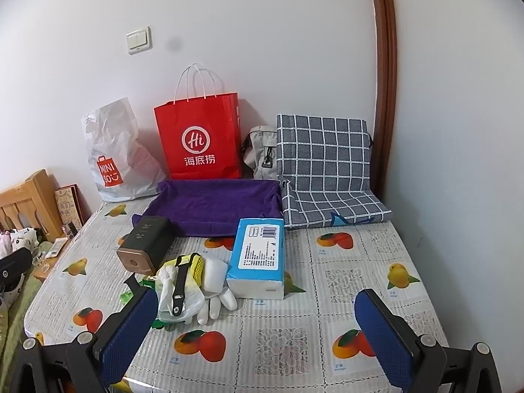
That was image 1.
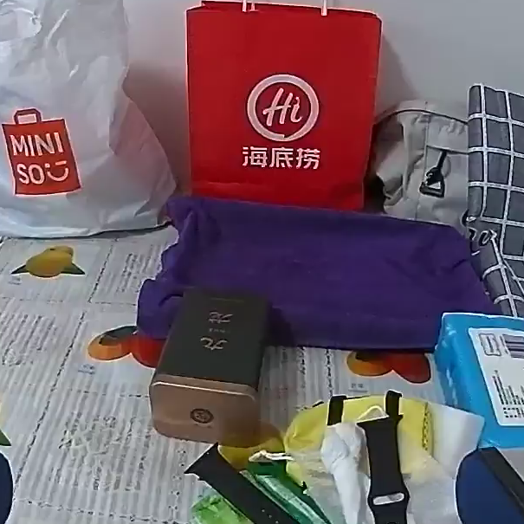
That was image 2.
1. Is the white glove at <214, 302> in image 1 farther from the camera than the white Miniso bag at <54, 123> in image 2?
No.
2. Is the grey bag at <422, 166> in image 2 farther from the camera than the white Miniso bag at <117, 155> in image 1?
Yes.
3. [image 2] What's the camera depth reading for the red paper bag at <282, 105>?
Roughly 604 millimetres.
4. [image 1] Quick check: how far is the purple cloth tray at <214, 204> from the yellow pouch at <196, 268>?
Roughly 290 millimetres.
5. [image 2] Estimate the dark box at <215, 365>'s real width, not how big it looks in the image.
Roughly 78 millimetres.
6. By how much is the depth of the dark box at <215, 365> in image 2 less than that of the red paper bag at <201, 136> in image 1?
223 millimetres.
